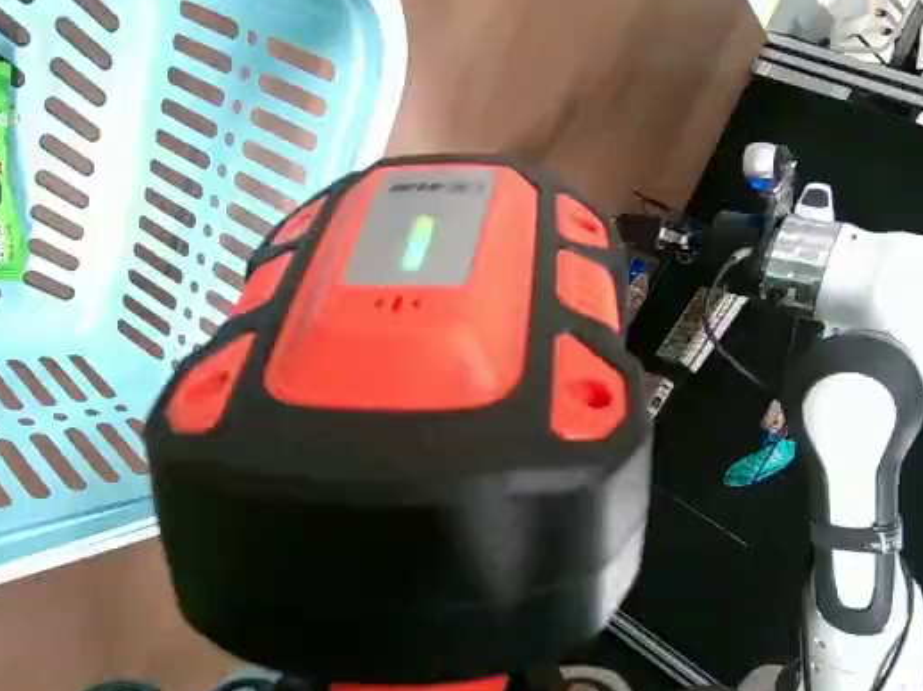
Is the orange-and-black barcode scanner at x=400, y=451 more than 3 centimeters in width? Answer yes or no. Yes.
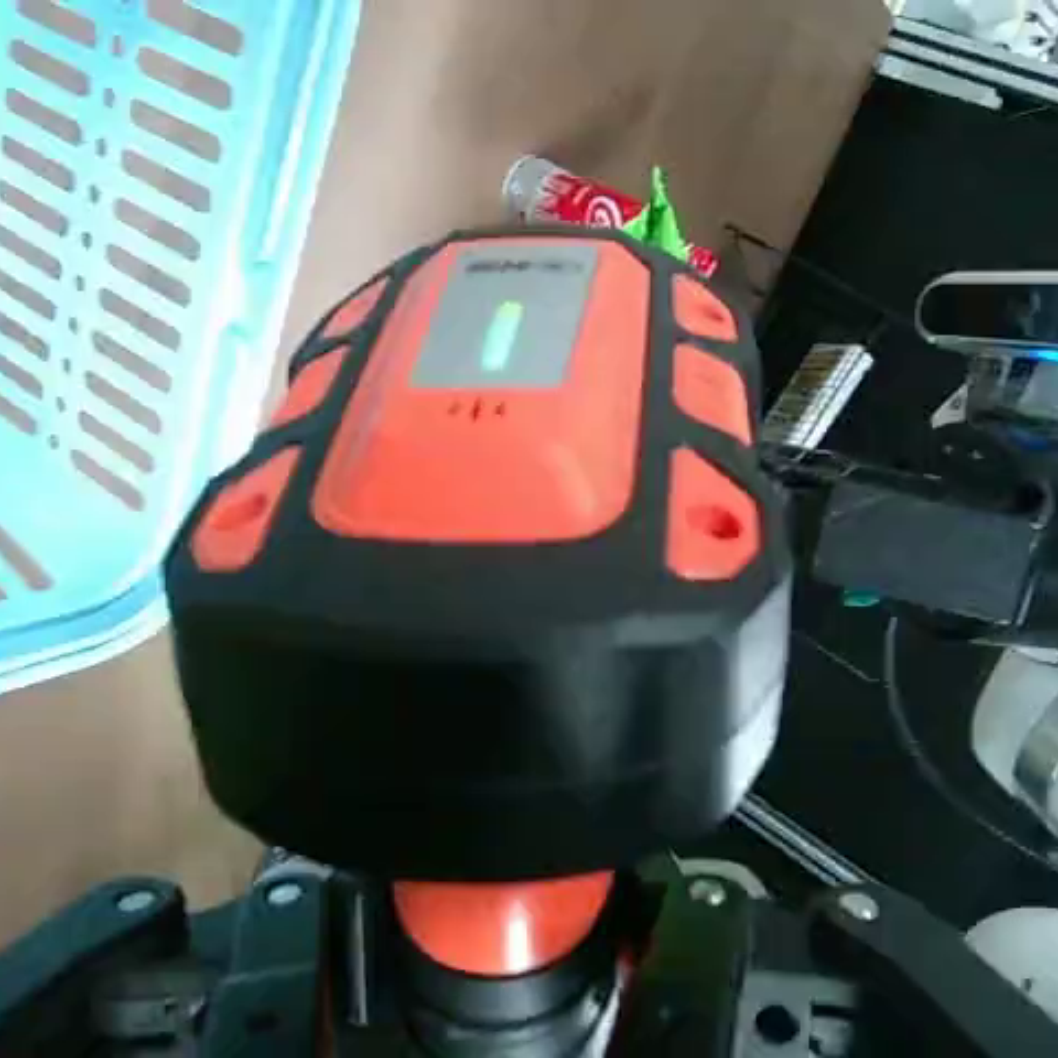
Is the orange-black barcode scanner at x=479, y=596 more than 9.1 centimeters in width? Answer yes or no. No.
